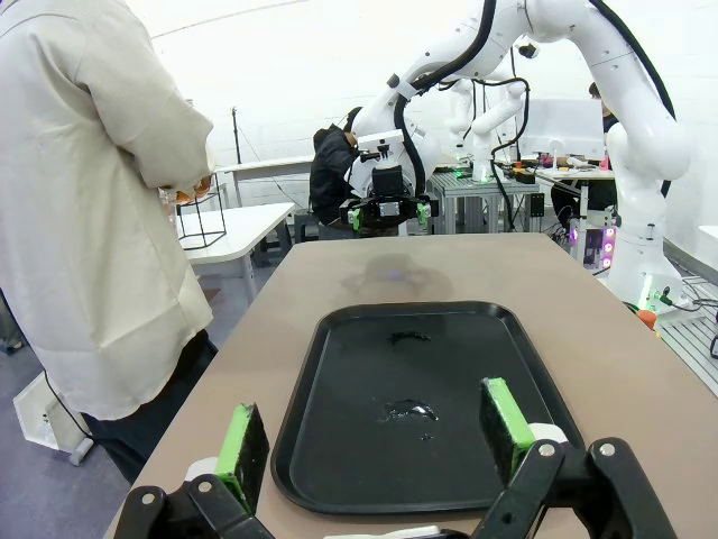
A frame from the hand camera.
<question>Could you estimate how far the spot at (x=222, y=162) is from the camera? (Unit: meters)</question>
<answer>About 3.898 m.</answer>
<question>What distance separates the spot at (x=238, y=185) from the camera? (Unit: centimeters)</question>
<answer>About 372.7 cm.</answer>
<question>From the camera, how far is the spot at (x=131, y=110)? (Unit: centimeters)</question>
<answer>About 35.1 cm.</answer>
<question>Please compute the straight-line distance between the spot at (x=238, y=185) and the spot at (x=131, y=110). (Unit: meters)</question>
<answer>About 3.627 m.</answer>
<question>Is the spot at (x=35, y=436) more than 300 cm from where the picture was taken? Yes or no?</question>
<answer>No.</answer>
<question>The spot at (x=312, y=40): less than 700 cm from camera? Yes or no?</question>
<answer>Yes.</answer>
